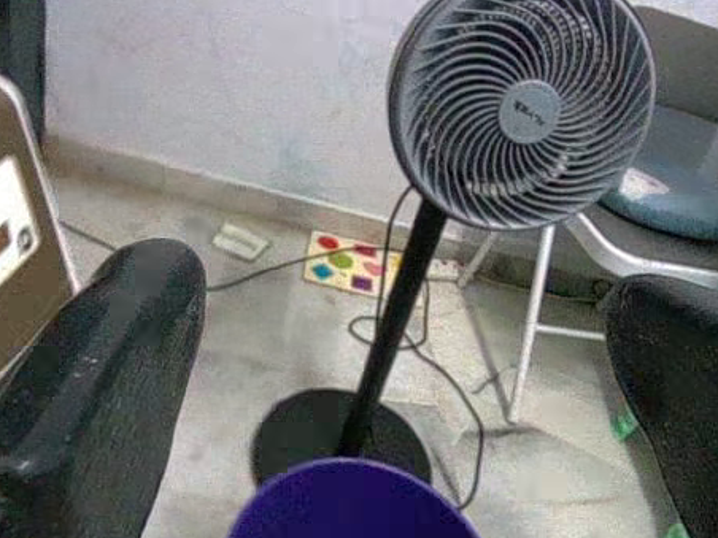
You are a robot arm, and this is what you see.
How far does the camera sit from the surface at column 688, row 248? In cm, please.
112.5 centimetres
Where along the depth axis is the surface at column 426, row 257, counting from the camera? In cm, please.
81.1 centimetres
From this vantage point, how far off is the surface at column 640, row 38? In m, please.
0.607 metres
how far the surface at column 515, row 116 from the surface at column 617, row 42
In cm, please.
12.1 centimetres
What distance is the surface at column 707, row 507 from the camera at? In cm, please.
7.6 centimetres
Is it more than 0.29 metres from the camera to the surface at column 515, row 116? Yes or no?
yes
